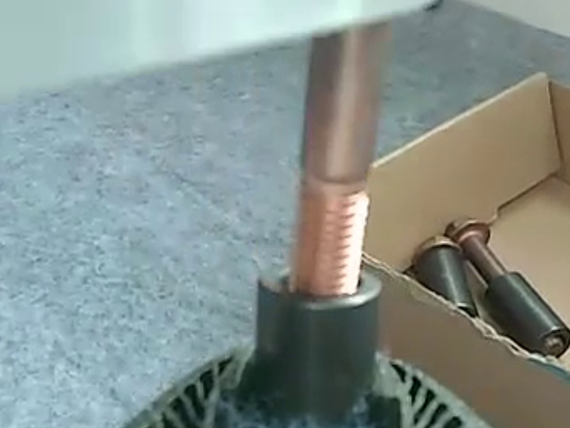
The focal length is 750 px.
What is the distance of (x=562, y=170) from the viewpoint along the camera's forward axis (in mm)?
354

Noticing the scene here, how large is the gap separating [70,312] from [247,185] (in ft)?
0.358

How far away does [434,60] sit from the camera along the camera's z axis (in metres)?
0.482

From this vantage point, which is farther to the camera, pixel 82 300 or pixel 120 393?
pixel 82 300

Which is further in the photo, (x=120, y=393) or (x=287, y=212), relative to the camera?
(x=287, y=212)

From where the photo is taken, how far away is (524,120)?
33.5cm

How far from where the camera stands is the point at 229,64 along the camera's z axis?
19.38 inches

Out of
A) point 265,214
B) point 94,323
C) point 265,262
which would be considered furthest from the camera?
point 265,214

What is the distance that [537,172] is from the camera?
346 millimetres

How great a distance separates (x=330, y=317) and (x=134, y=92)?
0.386 m

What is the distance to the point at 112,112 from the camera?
44.5cm

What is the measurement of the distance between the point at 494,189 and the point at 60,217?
201 mm

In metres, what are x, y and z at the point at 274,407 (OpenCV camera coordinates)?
(-0.002, 0.028, 0.108)

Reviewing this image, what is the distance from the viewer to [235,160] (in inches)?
15.57

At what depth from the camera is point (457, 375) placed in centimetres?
24.1

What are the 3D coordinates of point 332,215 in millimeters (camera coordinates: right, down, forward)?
(6, 0, 98)

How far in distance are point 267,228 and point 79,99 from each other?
0.177 metres

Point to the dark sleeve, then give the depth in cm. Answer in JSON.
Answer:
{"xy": [312, 348], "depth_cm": 10.2}
